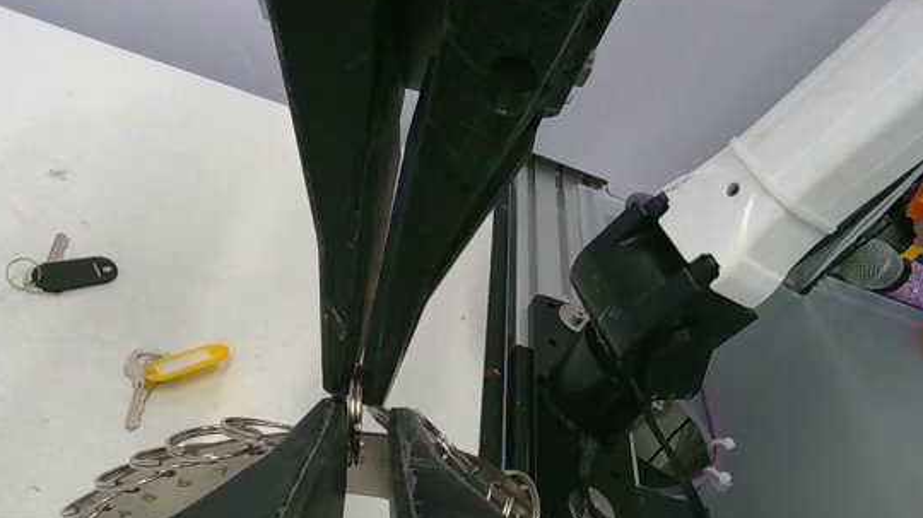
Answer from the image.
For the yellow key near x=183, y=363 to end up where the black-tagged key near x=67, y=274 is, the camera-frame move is 0.08 meters to the left, 0.05 meters up and 0.03 meters forward.
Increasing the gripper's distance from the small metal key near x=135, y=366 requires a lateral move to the right.
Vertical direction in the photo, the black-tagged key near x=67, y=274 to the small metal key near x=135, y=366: down.
